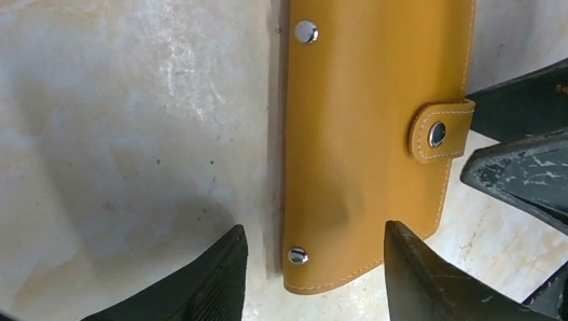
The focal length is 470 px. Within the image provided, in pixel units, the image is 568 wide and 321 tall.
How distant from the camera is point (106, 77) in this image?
0.378 ft

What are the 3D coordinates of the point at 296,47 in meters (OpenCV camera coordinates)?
(0.004, -0.032, 0.135)

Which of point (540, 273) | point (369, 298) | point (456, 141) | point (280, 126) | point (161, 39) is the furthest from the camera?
point (540, 273)

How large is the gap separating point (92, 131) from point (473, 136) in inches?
6.68

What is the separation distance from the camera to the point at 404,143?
163 millimetres

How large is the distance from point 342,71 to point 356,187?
0.134 ft

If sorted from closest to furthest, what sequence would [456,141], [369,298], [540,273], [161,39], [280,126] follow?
[161,39], [280,126], [456,141], [369,298], [540,273]

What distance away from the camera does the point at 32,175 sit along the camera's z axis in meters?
0.113

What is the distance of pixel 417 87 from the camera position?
158 mm

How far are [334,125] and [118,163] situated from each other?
6.3 cm

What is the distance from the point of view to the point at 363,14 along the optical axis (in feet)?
0.445

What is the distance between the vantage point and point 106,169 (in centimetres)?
12.2

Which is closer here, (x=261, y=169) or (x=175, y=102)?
(x=175, y=102)

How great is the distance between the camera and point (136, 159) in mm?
126

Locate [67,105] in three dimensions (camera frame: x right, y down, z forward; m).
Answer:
(-0.050, -0.013, 0.112)

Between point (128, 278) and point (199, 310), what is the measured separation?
0.184 feet

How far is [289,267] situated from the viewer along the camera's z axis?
159mm

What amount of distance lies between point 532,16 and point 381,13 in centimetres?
12.3

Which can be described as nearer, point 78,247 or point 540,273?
point 78,247

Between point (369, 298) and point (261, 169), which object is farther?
point (369, 298)

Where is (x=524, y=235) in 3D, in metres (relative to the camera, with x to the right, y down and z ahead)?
(0.156, 0.048, 0.289)

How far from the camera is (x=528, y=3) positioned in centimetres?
21.2

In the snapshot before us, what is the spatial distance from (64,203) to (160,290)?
4.2cm
